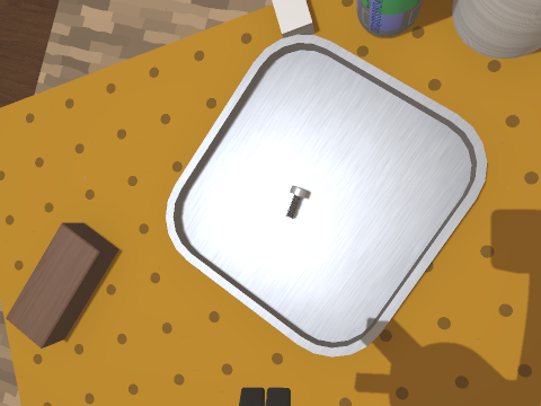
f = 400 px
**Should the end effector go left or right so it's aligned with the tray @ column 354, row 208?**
right

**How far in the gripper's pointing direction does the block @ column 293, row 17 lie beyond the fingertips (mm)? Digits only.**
249

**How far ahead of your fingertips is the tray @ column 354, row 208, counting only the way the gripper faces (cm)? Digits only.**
20.6

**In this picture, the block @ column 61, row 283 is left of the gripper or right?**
left

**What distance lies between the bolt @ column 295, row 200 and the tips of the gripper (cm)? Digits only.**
20.8

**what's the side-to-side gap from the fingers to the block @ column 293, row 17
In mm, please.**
right: 11

